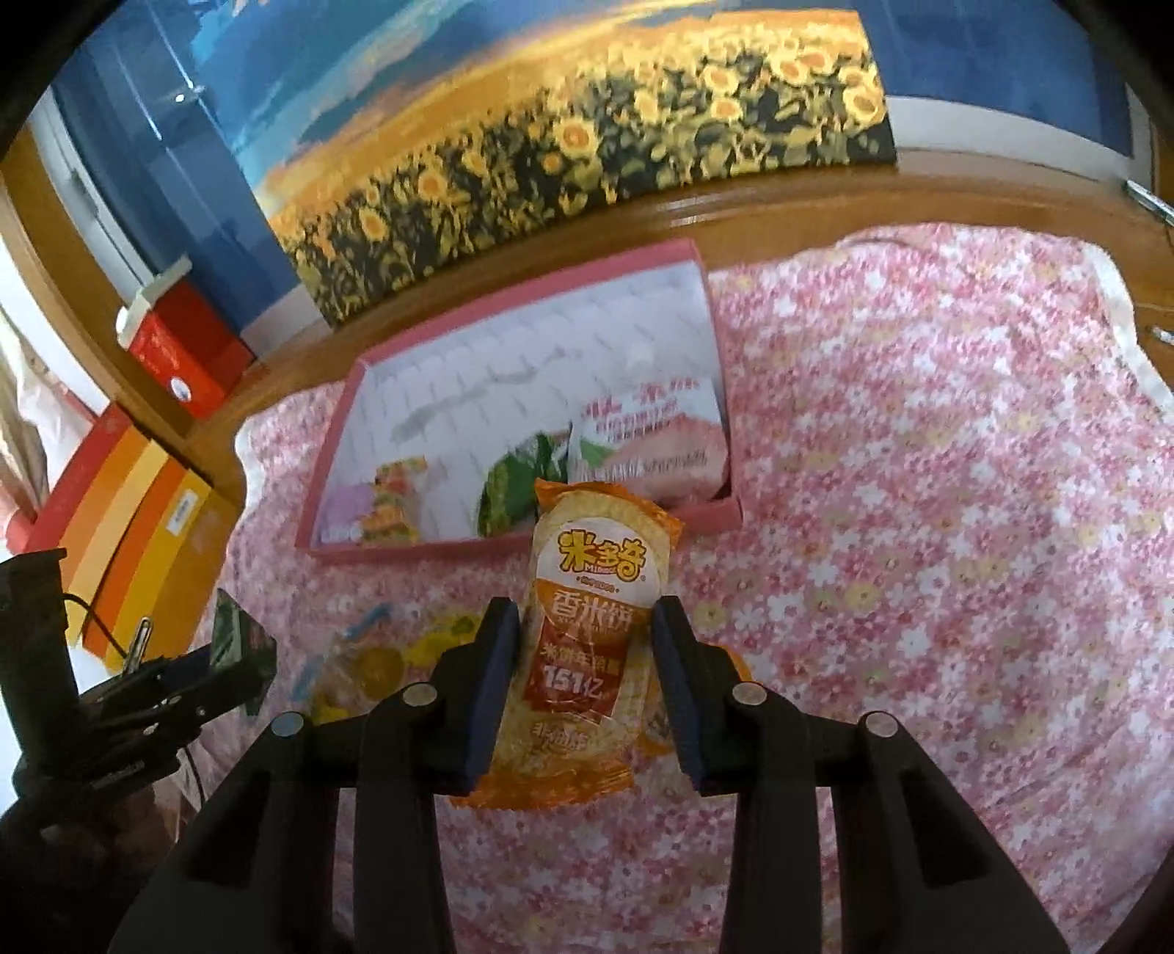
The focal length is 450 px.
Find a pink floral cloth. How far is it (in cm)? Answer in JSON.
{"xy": [952, 551], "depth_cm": 13.4}
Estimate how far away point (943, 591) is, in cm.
12.8
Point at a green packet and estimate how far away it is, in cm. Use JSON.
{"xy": [507, 498], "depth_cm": 19.9}
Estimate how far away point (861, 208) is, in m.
0.20
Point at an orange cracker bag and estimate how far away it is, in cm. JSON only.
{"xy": [601, 551], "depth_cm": 12.3}
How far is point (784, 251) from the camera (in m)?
0.24
